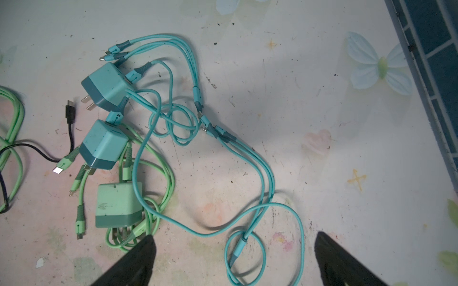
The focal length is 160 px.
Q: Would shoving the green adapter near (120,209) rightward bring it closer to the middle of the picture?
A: yes
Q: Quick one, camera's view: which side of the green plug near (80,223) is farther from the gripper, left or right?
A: left
